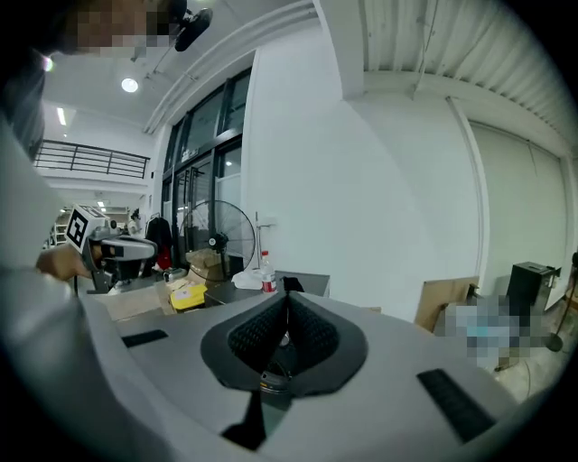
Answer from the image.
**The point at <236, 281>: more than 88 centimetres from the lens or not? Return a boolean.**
false

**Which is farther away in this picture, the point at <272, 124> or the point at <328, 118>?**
the point at <272, 124>

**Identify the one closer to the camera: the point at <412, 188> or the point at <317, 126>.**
the point at <412, 188>

